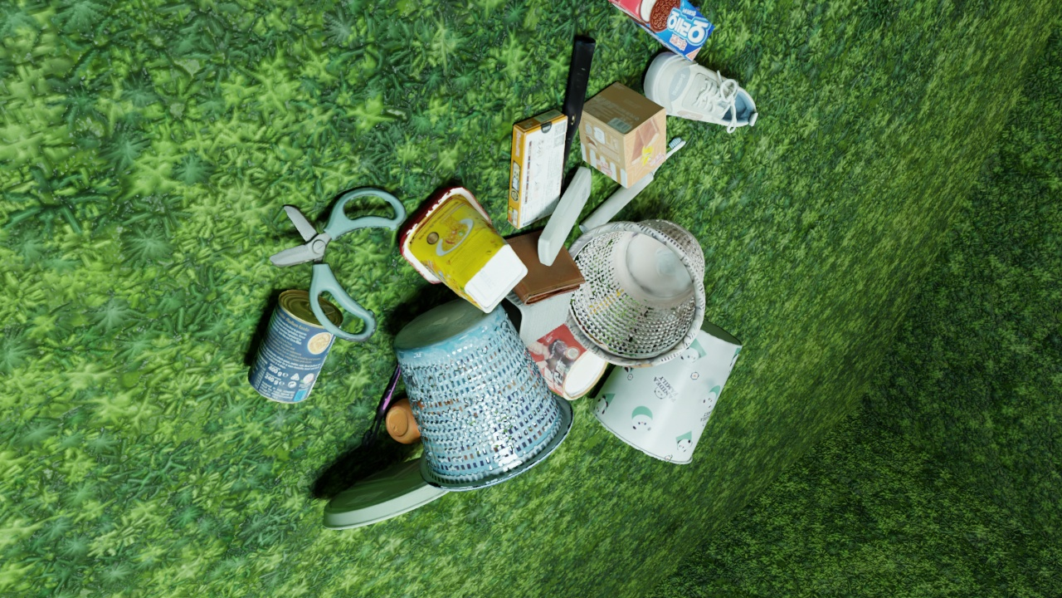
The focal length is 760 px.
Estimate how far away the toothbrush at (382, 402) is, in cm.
109.5
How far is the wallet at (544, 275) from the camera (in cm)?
107.9
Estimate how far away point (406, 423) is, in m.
1.12
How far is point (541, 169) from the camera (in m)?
1.00
